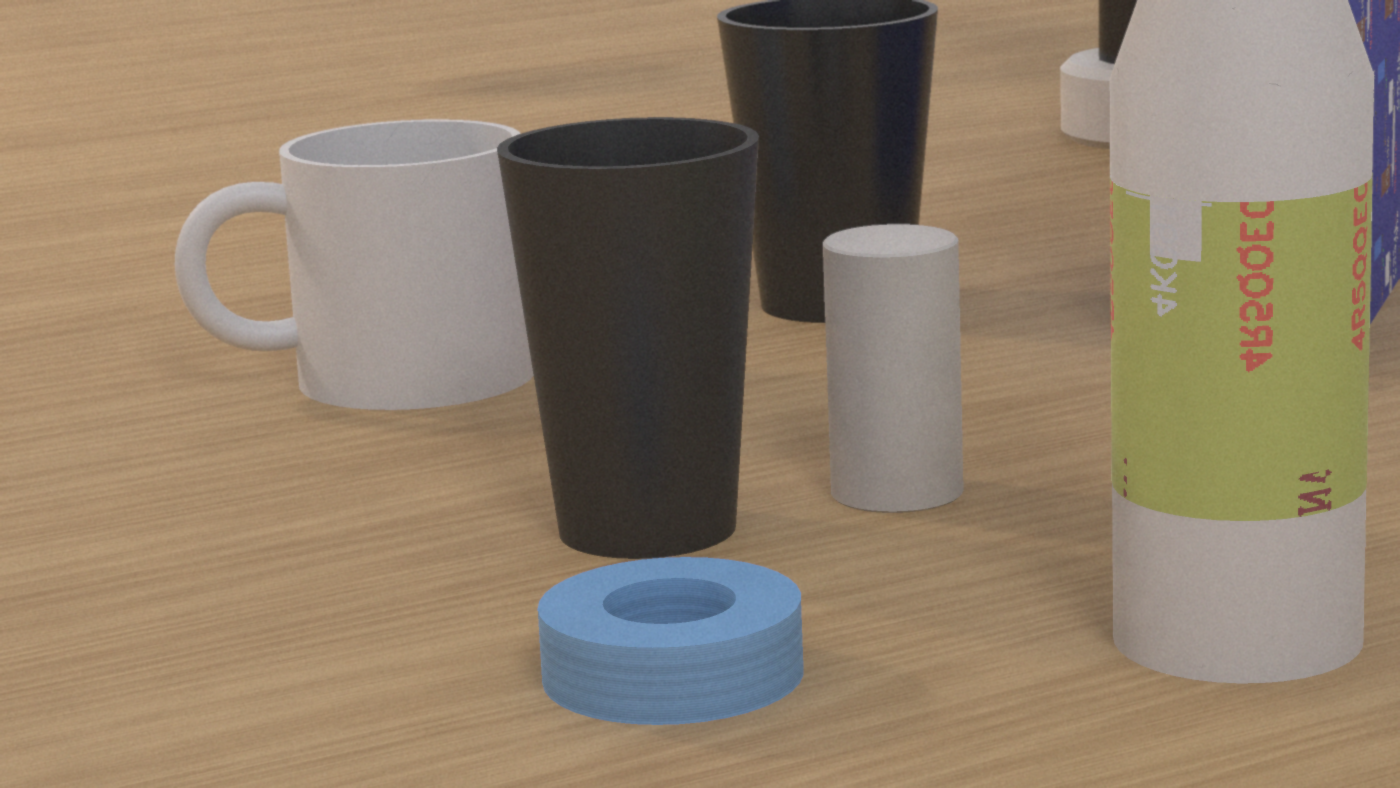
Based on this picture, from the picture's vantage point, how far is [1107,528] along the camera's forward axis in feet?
2.647

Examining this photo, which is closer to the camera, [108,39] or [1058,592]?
[1058,592]

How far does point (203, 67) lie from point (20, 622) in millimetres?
888

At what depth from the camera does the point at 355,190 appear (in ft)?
3.058

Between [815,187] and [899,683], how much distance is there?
1.113 feet

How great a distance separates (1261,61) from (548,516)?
26.9 cm

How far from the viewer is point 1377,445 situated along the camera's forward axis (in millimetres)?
868

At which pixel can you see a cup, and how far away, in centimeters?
(637,322), 77.5 centimeters

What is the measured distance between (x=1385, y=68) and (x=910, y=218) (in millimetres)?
168

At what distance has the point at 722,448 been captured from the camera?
800 millimetres

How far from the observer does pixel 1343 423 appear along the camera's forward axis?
0.685m

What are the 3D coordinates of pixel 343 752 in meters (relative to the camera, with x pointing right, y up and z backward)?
(-0.081, -0.082, -0.678)

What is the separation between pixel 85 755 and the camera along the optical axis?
683 millimetres

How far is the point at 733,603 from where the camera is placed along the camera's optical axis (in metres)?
0.716

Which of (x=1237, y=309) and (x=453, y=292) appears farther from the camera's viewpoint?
(x=453, y=292)

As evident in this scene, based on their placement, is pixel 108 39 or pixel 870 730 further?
pixel 108 39

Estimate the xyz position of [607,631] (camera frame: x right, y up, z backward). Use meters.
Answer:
(-0.022, -0.055, -0.692)

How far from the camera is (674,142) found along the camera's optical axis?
0.822 meters
